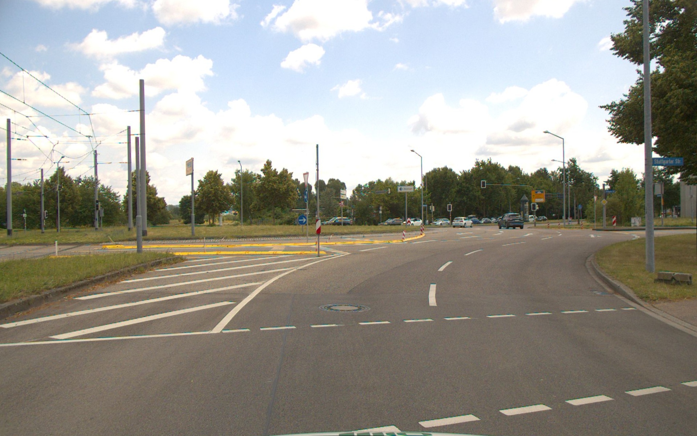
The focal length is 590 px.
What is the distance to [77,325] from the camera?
789 cm

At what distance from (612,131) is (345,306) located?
15.2 meters

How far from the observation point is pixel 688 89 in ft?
55.1

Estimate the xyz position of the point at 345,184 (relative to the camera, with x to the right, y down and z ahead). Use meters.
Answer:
(-1.23, -3.83, 78.18)

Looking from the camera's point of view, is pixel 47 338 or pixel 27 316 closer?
pixel 47 338

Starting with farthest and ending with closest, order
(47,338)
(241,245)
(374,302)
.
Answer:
(241,245)
(374,302)
(47,338)

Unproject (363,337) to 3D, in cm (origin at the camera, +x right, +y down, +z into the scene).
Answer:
(12, 145, 728)

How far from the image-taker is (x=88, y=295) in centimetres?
1070

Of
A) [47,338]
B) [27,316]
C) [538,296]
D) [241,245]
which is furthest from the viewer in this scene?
[241,245]

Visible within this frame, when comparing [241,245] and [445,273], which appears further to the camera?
[241,245]

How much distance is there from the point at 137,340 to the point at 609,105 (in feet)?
58.7

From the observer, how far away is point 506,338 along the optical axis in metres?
7.41

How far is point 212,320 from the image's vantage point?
8.19 metres

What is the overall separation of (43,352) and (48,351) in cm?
9

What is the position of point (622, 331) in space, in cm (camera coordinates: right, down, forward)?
(366, 151, 799)

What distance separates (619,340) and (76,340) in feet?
21.8

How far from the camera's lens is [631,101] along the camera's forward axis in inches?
778

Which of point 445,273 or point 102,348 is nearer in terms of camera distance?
point 102,348

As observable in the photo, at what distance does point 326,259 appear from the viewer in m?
18.9

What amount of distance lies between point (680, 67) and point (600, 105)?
4.23 meters

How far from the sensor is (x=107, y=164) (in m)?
49.2

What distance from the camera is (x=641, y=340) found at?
7421 millimetres

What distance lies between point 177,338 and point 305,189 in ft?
66.9
